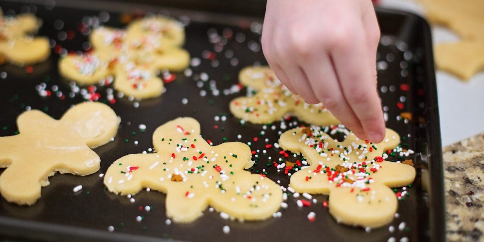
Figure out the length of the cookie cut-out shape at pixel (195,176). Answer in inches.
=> Best guess, 3.4 inches.
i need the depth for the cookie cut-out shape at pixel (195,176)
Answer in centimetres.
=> 38.7 centimetres from the camera.
